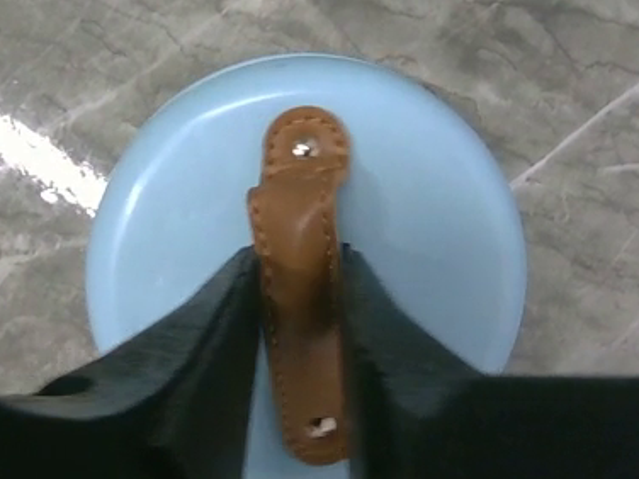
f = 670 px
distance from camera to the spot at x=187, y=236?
Its depth is about 15.1 cm.
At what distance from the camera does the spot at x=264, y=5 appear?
I'd say 16.7 cm.
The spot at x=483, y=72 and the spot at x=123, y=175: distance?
About 9.5 cm, straight-line.
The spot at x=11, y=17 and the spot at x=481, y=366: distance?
Straight line: 14.5 cm.
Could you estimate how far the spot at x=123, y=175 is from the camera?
I'd estimate 15.0 cm.
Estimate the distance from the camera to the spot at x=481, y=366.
That's 16.2 cm.
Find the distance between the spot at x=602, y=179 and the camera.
The depth is 18.0 cm.
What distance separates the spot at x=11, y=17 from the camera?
The camera is 16.4 cm from the spot at x=11, y=17.
